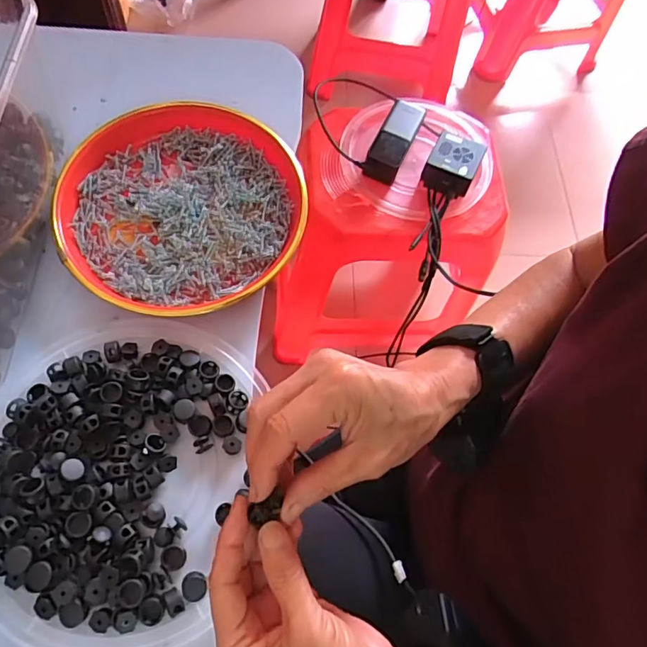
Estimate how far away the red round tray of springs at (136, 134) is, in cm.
44.6
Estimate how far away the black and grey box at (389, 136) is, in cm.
77.4
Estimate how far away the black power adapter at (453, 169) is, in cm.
76.1
